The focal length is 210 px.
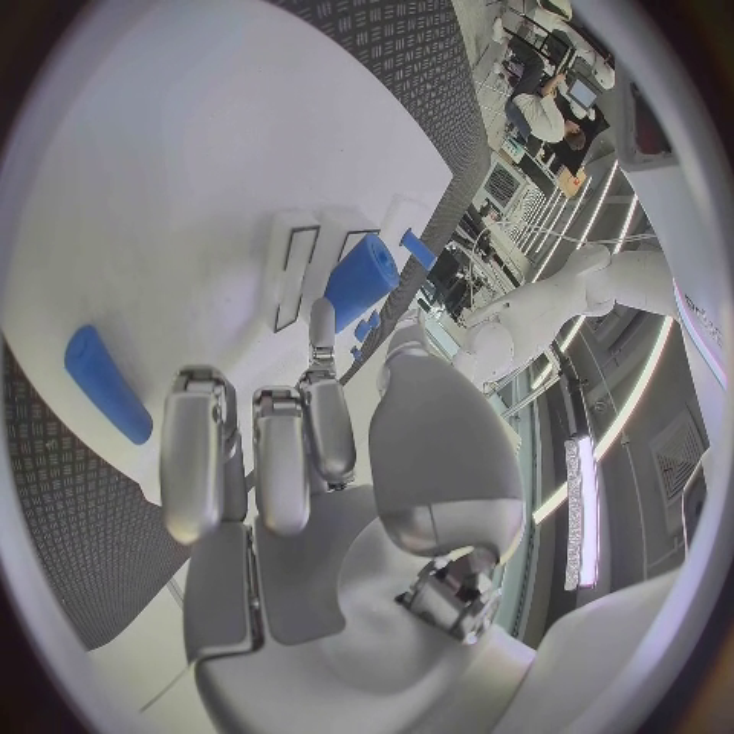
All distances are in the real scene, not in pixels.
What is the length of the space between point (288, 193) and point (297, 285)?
4.2 cm

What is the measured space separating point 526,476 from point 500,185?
2.623m

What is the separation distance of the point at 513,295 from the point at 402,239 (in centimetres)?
24.2

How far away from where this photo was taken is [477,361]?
0.305 metres

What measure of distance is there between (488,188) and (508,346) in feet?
7.717

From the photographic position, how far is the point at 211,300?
0.081m

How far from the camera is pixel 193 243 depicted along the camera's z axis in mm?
58

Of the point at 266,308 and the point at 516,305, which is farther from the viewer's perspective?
the point at 516,305

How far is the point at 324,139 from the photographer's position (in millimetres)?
75

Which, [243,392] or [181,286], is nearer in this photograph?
[181,286]

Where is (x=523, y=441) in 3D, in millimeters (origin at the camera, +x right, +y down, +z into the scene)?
(2058, 748, 2058)

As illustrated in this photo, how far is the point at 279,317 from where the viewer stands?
0.117 m

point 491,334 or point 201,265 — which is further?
point 491,334

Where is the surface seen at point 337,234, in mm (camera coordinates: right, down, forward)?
(-13, -59, 107)

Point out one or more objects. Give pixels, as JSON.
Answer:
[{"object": "loose blue bar", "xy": [109, 384]}]

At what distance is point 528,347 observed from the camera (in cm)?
28.3

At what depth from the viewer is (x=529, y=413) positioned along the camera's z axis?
215.3 cm

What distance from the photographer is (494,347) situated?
29.3 cm
